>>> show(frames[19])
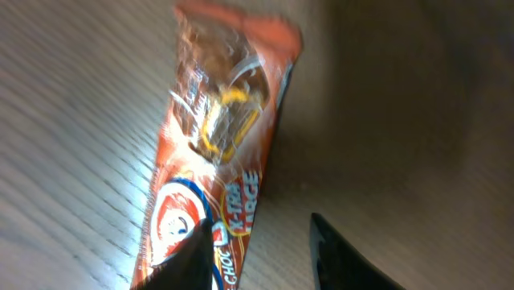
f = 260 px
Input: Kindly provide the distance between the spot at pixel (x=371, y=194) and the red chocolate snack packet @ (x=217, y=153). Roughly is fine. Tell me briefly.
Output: About 7 cm apart.
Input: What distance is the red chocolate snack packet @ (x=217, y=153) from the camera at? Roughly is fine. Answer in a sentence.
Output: The depth is 10 cm.
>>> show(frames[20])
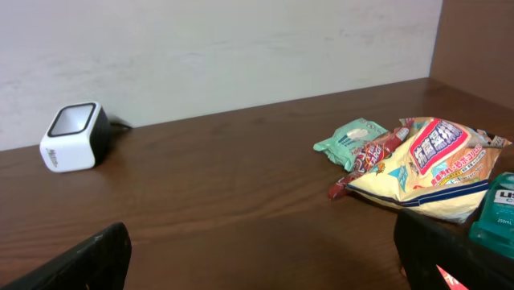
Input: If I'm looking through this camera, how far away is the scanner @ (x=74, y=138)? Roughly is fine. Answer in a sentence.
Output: It's roughly 43 cm from the lens.
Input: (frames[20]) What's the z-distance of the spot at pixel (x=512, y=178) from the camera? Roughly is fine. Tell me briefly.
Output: 28 cm, roughly.
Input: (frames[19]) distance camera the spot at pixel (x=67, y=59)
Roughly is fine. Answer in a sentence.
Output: It's roughly 11 cm from the lens.
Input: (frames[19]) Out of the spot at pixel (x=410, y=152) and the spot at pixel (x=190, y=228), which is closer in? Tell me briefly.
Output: Should be the spot at pixel (x=190, y=228).
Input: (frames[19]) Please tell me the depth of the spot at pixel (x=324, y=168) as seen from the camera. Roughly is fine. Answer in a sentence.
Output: It's about 12 cm away.
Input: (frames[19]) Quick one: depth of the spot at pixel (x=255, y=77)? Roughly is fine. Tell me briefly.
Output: Approximately 10 cm.
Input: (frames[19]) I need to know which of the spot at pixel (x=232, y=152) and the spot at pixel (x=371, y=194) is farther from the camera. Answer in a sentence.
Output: I'd go with the spot at pixel (x=371, y=194).
